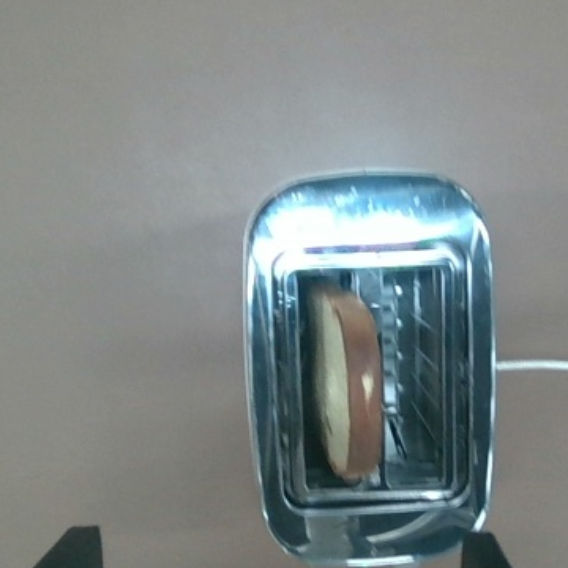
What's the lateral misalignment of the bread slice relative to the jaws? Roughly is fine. Right: 2 centimetres.
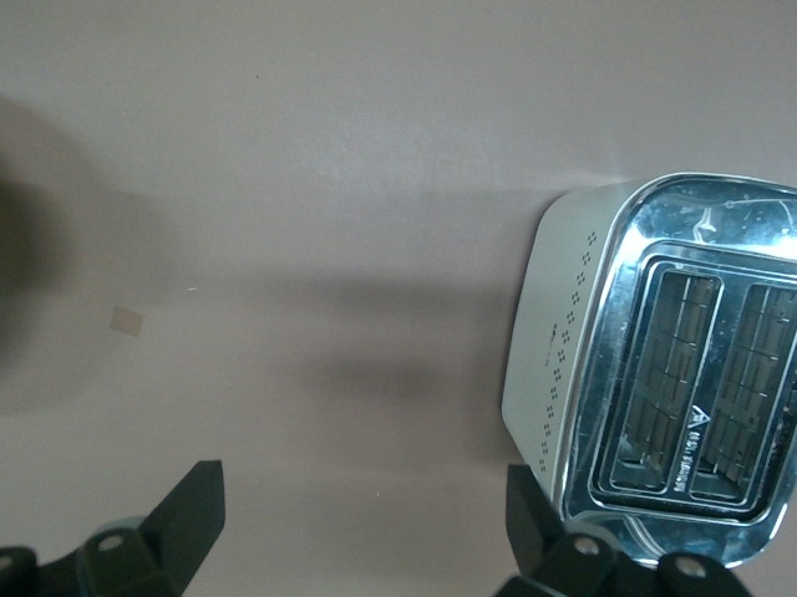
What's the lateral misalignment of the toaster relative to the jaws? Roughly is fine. Right: 18 centimetres.
